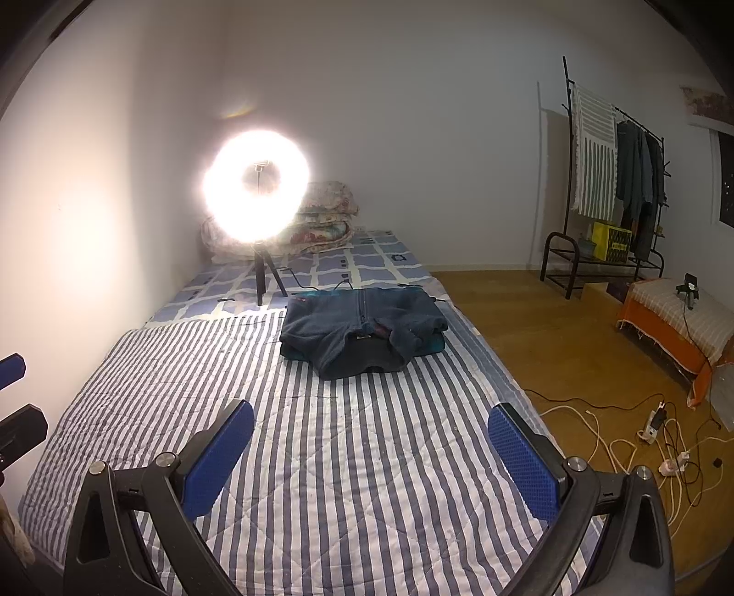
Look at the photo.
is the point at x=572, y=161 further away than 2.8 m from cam No
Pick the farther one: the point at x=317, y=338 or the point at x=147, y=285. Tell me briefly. It's the point at x=147, y=285.
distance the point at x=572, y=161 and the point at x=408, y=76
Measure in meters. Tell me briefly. Straight line: 1.239 m.
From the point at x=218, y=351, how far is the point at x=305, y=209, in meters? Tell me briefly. ~0.824 m
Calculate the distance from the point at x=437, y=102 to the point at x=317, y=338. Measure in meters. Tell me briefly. About 1.800 m, straight-line.
